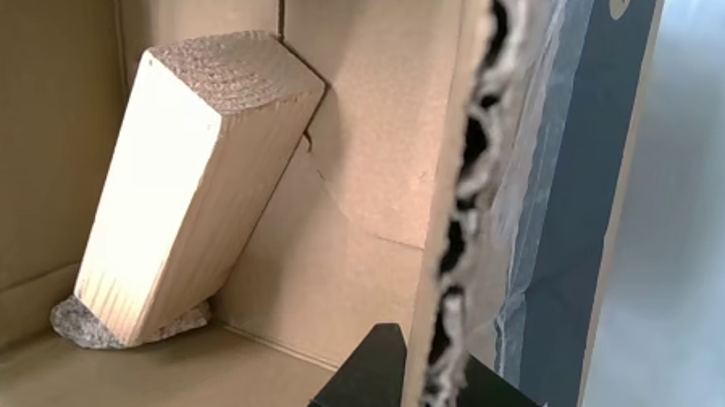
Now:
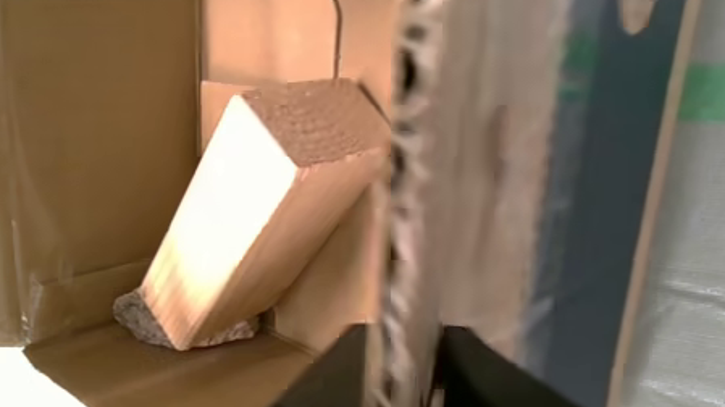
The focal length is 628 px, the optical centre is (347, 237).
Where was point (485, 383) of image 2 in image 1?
on the gripper
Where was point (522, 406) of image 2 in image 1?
on the gripper
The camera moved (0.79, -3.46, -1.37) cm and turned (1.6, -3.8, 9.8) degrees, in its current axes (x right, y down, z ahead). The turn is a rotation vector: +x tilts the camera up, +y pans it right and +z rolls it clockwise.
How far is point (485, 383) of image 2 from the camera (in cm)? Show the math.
Match in image 1: it moves with the camera, so can't triangulate
Depth ≈ 8.0 cm
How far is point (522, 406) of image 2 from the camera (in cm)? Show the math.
Match in image 1: it moves with the camera, so can't triangulate
Depth ≈ 7.4 cm
